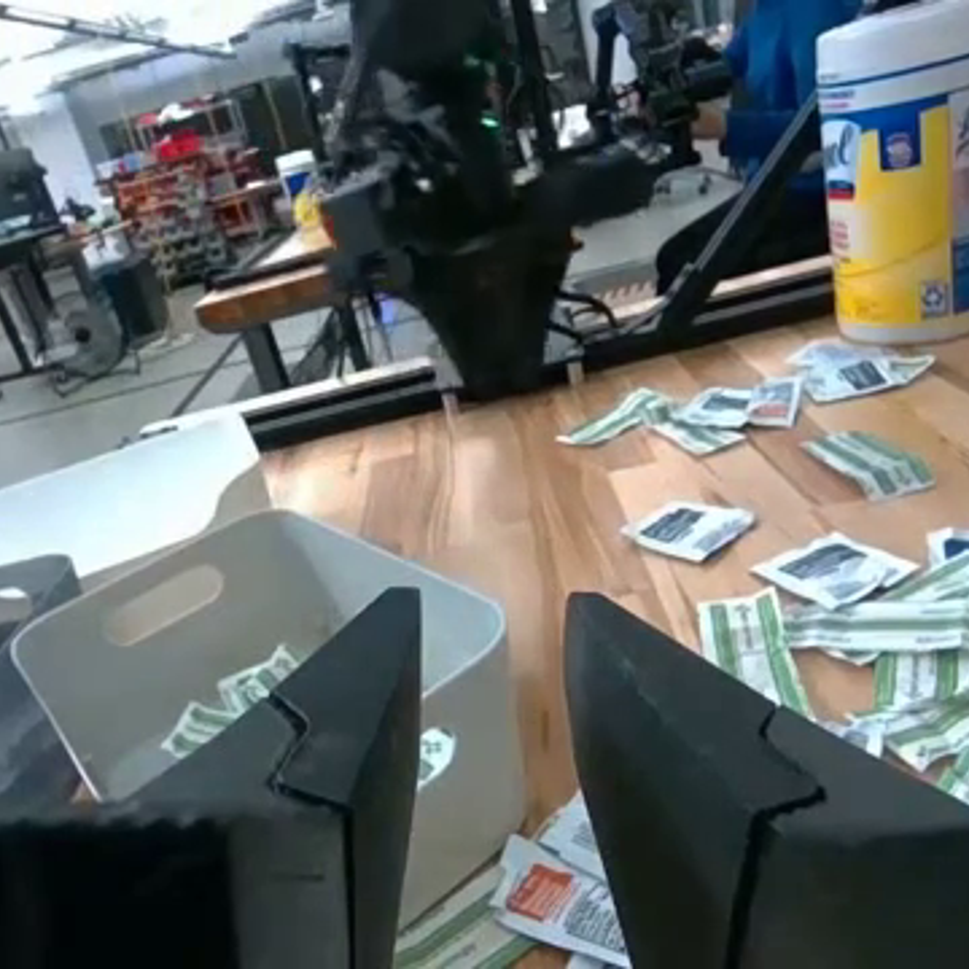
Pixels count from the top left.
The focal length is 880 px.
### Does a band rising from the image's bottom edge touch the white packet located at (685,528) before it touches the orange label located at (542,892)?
no

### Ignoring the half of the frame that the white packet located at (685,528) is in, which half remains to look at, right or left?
left

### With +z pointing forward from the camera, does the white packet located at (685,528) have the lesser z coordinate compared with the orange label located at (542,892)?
no

